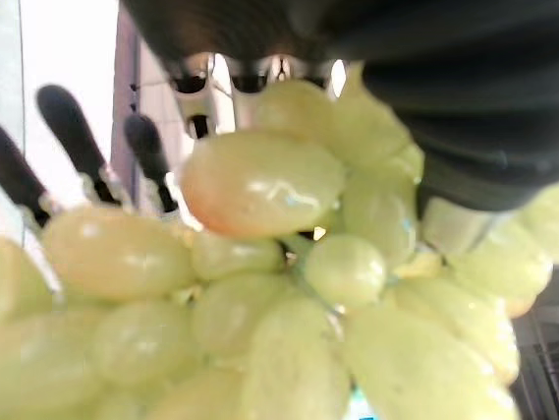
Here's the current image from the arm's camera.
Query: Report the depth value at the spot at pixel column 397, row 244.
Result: 8.7 centimetres
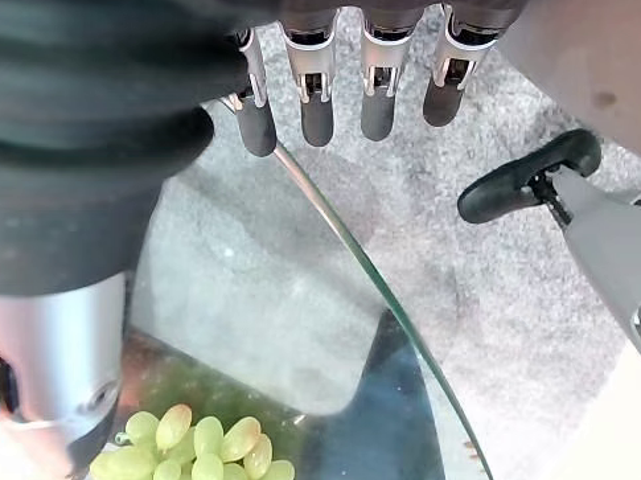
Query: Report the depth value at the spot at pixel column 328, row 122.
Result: 16.4 centimetres
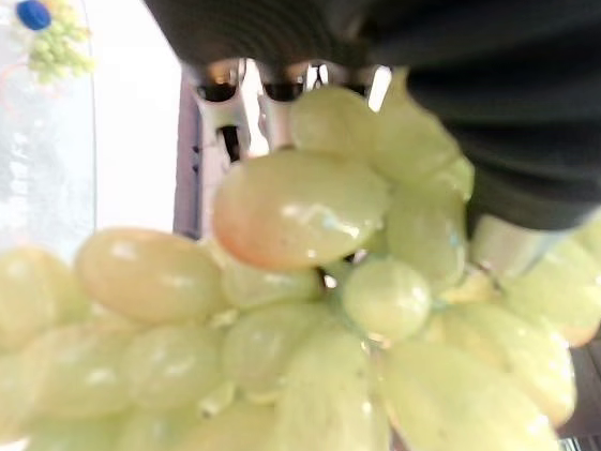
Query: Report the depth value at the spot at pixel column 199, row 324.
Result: 8.6 centimetres
